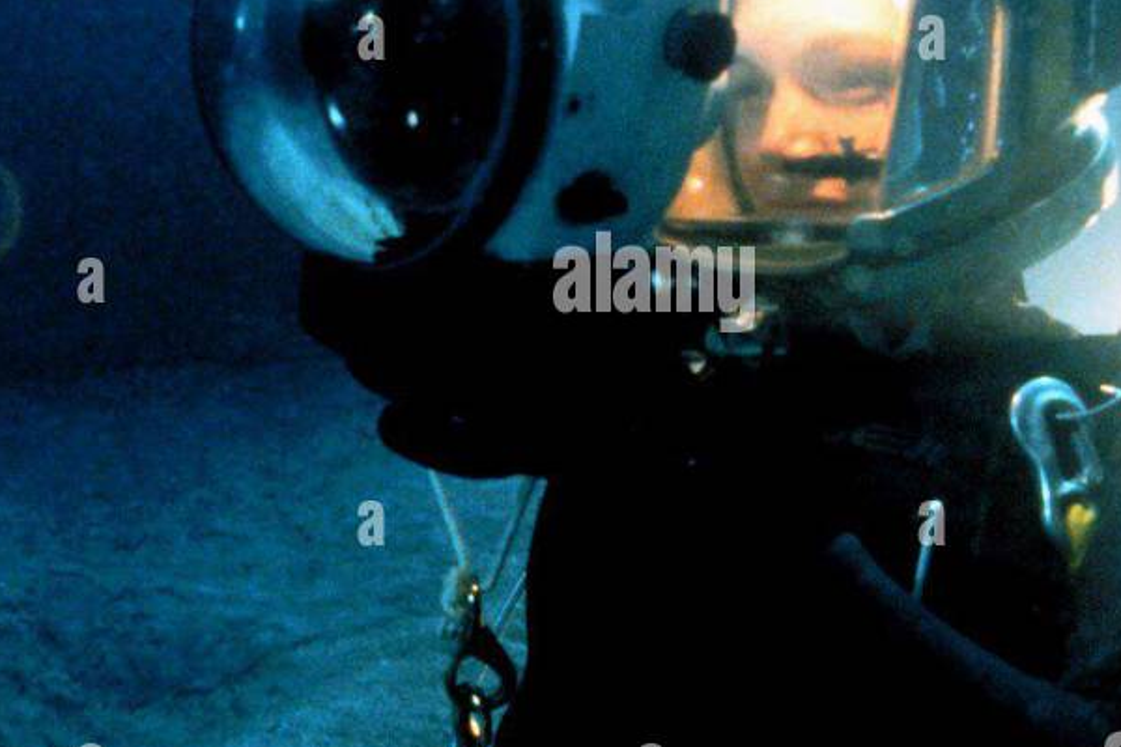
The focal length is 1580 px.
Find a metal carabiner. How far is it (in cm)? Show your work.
Pixel: (1060, 454)
Edge pixels: (1047, 378), (1075, 555)
Apparent size = √((1075 - 1047)² + (555 - 378)²) = 179 px
Real size ≈ 10.5 cm
Depth = focal length × real size / apparent size = 1580 × 10.5 / 179 = 92.7 cm
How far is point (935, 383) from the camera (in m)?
1.034
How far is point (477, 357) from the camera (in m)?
0.874
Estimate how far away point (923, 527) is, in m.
0.970
